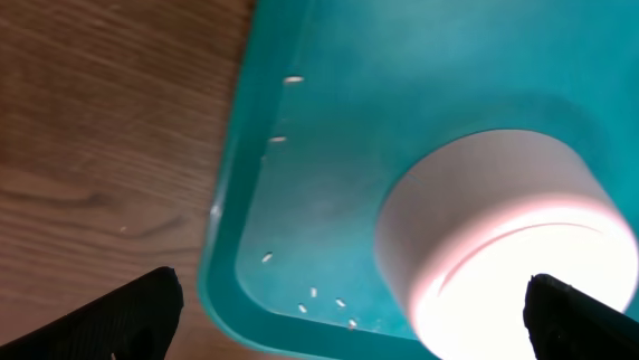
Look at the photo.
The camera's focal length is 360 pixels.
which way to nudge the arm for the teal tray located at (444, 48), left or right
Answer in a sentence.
For alignment with the teal tray located at (444, 48), the direction of travel is right.
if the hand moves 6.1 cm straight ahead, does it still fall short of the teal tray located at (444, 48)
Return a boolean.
true
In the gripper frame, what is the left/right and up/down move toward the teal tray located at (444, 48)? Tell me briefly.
Shift 3.8 cm to the right and 4.7 cm up.
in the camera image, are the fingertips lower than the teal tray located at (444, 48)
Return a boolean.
True.
